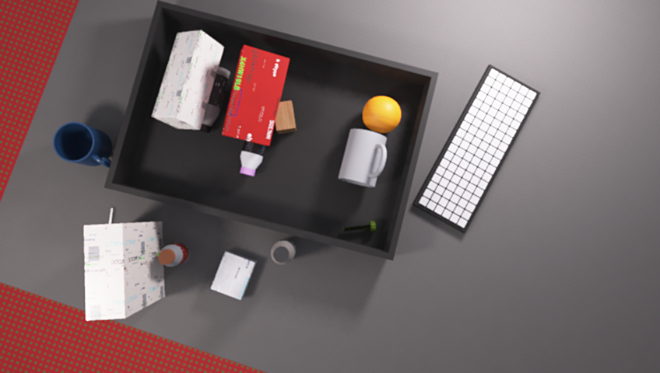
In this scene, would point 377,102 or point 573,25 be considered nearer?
point 377,102

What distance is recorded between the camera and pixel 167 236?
1.009 metres

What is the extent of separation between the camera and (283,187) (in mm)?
1019

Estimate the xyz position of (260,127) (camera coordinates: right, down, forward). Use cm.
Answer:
(-13.7, -11.7, 91.8)

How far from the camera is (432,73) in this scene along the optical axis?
0.970 m

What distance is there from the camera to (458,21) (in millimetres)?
1055

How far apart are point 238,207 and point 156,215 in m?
0.179

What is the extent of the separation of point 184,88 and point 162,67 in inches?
7.01

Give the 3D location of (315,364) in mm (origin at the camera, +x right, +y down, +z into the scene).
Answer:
(-31, 382, 1002)

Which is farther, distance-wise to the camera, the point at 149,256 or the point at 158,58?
the point at 158,58

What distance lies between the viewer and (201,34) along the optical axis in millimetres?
915

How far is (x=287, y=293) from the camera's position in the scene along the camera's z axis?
3.312 feet

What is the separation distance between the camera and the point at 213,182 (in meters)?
1.016

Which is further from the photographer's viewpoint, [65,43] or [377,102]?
[65,43]

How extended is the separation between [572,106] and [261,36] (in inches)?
27.85

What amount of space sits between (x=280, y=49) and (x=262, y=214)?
0.369m

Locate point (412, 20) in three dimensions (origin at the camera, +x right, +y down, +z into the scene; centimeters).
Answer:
(18.5, -37.4, 105.2)

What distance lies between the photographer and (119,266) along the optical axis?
800mm

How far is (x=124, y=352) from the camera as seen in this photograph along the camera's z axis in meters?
1.908

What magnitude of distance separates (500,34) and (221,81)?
630mm

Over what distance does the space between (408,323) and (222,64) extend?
27.53 inches
